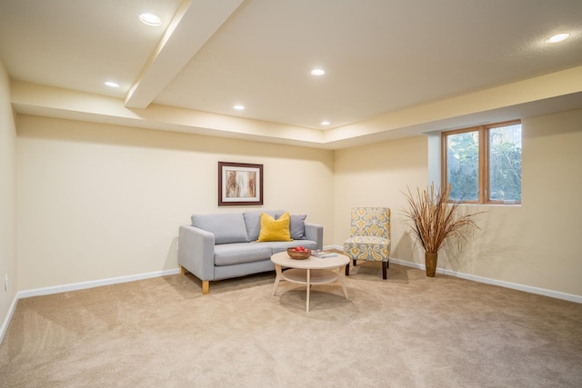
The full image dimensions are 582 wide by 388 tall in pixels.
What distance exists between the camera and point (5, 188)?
2.71 meters

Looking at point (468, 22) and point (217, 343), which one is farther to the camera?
point (217, 343)

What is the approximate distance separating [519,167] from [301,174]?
3330mm

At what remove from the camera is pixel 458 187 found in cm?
448

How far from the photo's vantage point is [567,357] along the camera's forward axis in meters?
2.22

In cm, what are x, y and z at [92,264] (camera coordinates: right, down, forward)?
(-249, 89, 386)

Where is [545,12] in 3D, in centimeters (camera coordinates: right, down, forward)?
(158, -113, 191)

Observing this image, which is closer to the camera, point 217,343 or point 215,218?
point 217,343

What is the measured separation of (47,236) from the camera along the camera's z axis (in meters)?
3.60

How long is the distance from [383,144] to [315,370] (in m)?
4.14

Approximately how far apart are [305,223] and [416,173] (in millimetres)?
1942

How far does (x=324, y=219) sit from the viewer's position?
622 cm

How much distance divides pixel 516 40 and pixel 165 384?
337 centimetres

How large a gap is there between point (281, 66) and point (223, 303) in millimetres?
2451

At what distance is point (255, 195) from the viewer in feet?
17.2

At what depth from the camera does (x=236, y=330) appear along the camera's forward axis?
104 inches

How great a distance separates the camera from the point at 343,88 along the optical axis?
334cm

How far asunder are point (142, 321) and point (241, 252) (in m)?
1.33

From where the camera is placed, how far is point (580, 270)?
10.9 feet

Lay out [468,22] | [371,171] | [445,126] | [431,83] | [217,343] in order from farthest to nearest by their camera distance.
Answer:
[371,171], [445,126], [431,83], [217,343], [468,22]

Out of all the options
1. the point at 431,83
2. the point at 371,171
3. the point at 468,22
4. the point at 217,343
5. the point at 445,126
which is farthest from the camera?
the point at 371,171

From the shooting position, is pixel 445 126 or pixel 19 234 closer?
pixel 19 234

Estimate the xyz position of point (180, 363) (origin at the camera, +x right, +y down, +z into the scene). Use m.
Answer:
(-0.76, 1.17, 2.13)
